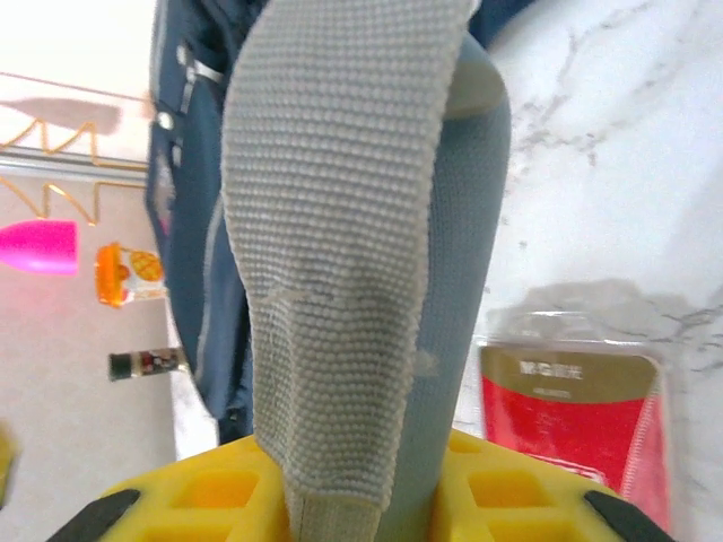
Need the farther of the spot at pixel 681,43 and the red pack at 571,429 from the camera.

Looks like the red pack at 571,429.

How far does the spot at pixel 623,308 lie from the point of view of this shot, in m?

Close to 0.161 m.

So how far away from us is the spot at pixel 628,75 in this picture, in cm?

It's about 15.9 cm away.

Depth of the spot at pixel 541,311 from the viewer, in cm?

Estimated at 18.9 cm.

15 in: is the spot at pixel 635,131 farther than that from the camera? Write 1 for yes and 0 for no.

0

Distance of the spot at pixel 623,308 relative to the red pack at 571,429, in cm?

Estimated: 5.1 cm.

